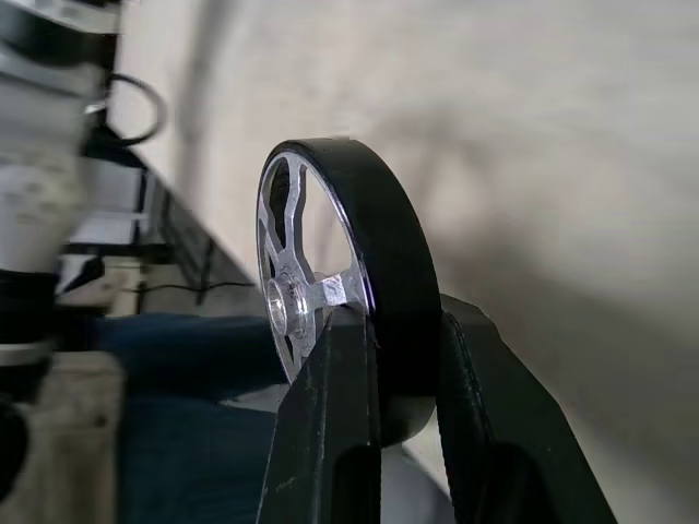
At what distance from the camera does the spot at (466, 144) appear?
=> about 135 millimeters
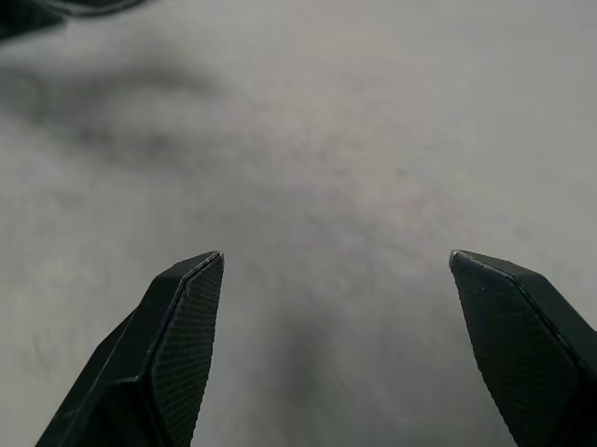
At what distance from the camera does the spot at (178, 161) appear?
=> about 188 millimeters
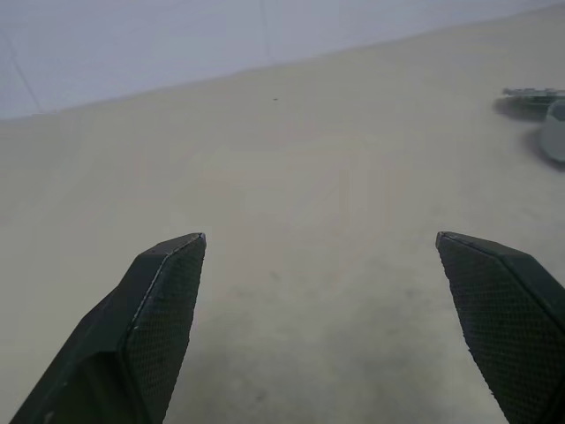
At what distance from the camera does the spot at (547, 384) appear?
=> about 61 millimeters
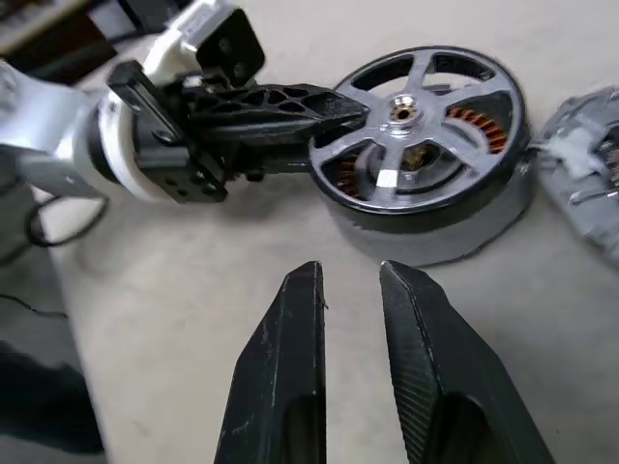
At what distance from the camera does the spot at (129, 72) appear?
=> about 142 millimeters
